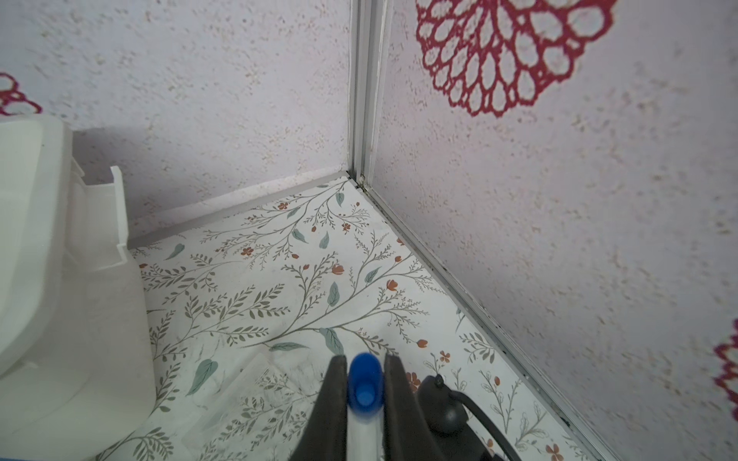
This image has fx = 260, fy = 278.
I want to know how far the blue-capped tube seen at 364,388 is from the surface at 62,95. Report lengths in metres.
0.402 m

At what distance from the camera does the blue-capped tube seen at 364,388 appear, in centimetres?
8.5 cm

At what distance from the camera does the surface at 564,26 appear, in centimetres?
20.4 cm

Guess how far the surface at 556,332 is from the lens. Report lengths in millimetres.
296 mm

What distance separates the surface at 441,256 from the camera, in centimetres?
42.4 cm

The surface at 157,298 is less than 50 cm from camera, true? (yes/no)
Yes

